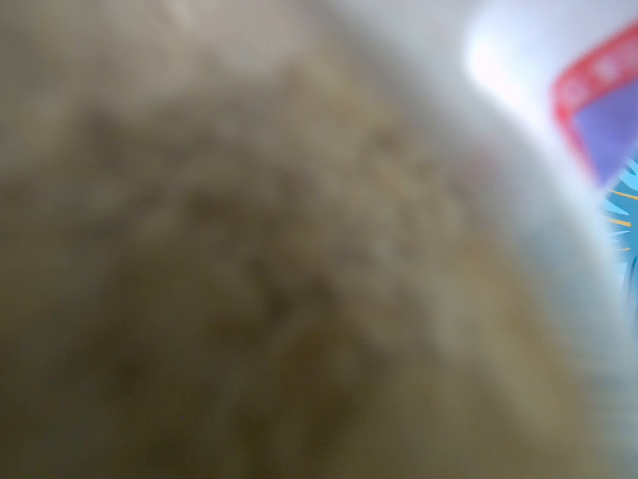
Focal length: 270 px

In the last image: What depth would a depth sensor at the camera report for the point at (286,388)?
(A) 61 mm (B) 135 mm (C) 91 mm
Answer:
A
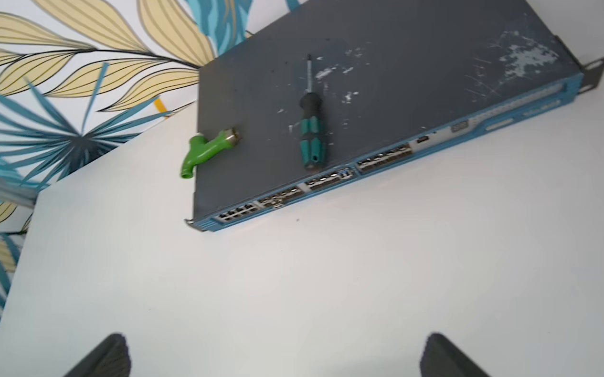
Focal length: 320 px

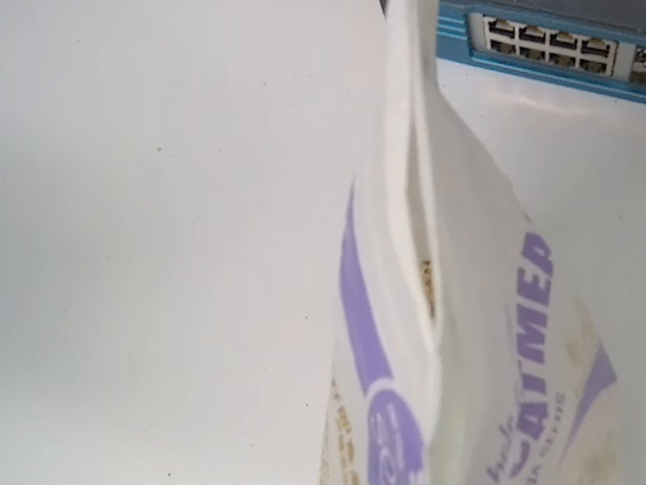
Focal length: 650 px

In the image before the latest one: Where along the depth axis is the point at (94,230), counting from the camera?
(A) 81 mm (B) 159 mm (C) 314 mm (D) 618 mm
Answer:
D
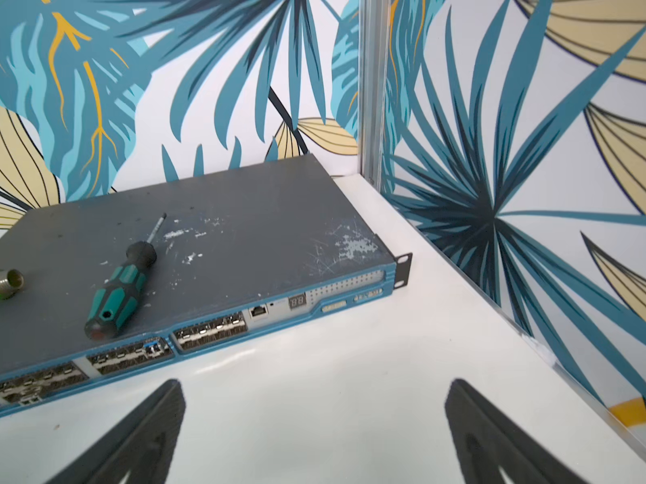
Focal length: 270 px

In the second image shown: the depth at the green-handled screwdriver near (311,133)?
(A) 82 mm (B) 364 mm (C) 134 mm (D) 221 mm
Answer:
B
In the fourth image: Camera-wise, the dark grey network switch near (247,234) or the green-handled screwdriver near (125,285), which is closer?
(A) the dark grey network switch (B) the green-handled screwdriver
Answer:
B
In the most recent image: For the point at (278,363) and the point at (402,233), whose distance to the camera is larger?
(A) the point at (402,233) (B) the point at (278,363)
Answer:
A
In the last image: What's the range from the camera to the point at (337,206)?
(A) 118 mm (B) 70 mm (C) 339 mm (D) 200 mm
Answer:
C
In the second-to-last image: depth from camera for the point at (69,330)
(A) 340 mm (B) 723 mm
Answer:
A
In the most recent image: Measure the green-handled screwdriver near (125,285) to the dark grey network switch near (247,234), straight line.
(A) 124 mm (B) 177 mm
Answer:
A
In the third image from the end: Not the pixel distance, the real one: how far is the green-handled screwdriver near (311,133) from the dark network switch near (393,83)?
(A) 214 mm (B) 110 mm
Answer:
B
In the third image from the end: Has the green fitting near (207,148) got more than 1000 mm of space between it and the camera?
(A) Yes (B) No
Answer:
B
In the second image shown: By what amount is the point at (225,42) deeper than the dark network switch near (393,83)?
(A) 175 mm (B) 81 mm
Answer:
A
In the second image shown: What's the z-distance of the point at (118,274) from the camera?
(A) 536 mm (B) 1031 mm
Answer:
A
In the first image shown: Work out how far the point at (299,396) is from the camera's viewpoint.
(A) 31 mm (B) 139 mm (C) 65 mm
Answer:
C
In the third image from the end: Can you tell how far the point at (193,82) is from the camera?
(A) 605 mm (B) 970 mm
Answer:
A
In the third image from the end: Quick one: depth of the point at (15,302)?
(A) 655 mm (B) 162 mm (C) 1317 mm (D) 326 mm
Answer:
A
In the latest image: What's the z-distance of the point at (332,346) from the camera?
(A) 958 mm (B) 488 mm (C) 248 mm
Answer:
C
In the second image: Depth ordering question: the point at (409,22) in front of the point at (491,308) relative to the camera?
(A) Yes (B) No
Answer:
B
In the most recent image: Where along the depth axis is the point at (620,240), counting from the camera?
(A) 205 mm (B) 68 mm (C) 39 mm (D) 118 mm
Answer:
A
